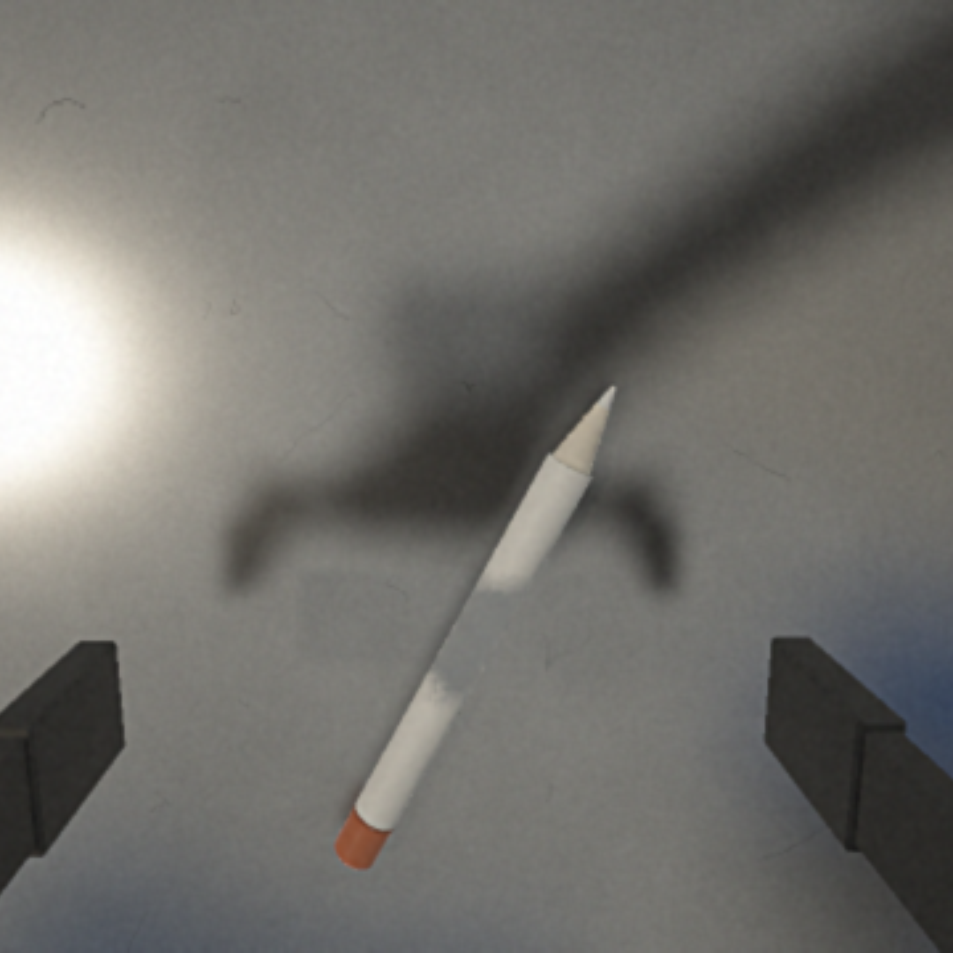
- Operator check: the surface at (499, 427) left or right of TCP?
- right
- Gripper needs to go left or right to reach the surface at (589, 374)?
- right
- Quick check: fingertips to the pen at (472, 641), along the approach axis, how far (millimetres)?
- 29 millimetres
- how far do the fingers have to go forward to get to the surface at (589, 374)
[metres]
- 0.038 metres
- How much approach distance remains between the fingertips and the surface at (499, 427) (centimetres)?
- 3.8 centimetres
